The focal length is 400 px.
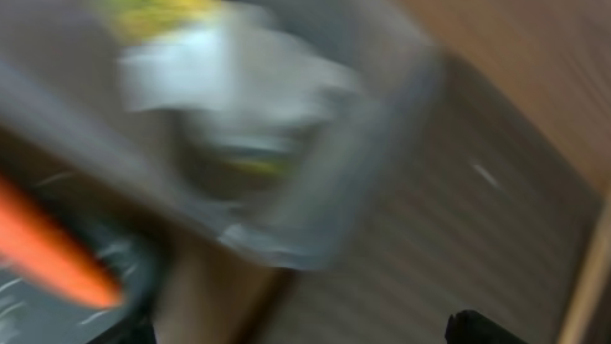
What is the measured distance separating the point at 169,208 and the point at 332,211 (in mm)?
108

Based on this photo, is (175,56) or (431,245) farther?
(431,245)

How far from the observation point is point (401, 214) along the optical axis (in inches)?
11.89

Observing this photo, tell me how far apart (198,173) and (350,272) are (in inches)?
4.94

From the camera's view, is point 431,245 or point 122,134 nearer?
point 122,134

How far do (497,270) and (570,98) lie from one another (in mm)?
185

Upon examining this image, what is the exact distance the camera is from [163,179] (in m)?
0.24

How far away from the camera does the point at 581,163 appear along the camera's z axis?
0.39m

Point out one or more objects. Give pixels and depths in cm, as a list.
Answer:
- carrot (4, 229): 20.0 cm

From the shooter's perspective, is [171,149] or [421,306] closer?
[171,149]

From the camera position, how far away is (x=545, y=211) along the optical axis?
359mm

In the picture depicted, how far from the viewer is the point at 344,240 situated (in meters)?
0.28

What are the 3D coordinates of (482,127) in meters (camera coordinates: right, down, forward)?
(0.147, -0.037, 0.337)

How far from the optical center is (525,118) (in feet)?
1.18

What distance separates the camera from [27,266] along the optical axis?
20.8 centimetres

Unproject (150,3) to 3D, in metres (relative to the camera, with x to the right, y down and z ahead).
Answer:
(-0.083, -0.090, 0.218)

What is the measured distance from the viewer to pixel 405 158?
0.31m

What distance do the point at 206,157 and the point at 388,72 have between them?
15.0 cm
